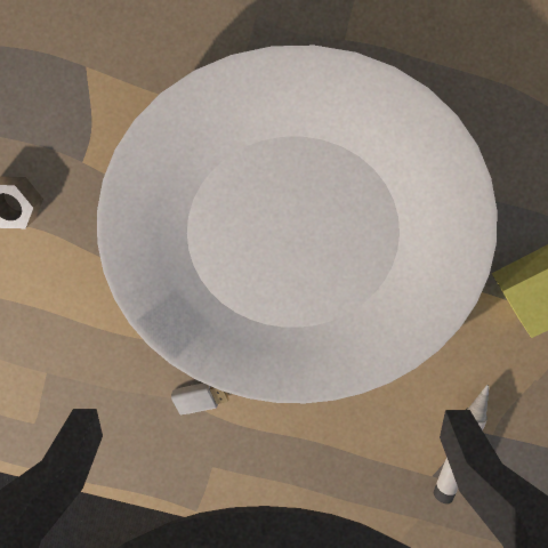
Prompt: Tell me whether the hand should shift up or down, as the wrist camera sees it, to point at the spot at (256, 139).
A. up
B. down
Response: A. up

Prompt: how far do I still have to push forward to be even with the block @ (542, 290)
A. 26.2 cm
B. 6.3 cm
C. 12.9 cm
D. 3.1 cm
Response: C. 12.9 cm

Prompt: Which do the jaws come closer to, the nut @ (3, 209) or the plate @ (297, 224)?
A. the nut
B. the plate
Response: B. the plate

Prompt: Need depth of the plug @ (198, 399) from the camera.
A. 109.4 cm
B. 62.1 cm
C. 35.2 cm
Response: C. 35.2 cm

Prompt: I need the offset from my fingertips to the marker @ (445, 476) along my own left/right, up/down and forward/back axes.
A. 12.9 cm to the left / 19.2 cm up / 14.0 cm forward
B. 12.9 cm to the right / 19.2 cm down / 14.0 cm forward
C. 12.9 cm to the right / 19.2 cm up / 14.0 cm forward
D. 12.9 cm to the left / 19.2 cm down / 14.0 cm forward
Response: B. 12.9 cm to the right / 19.2 cm down / 14.0 cm forward

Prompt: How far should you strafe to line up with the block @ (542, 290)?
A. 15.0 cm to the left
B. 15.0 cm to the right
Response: B. 15.0 cm to the right

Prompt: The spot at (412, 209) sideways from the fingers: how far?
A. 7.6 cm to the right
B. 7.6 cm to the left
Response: A. 7.6 cm to the right

